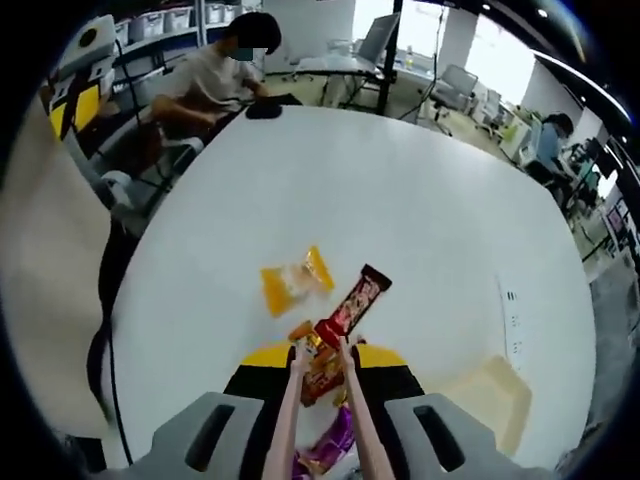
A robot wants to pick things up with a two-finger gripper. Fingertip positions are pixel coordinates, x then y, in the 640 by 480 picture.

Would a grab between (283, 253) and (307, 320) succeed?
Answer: Yes

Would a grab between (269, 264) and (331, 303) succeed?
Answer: No

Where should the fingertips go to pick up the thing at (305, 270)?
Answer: [[286, 258], [311, 309]]

